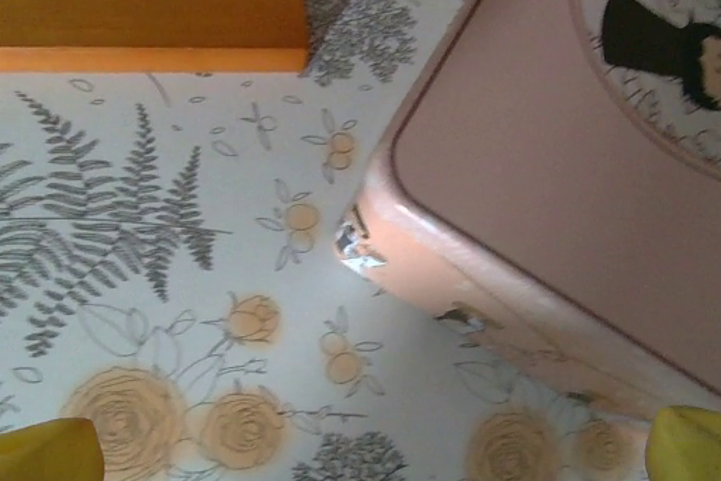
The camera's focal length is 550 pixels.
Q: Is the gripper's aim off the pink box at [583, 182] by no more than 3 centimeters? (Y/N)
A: N
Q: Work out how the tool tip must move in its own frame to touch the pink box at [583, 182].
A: 5.9 centimeters right; 2.0 centimeters up; 7.4 centimeters forward
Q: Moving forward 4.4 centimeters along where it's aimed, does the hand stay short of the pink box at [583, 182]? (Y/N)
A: Y
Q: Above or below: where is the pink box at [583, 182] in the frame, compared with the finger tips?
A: above
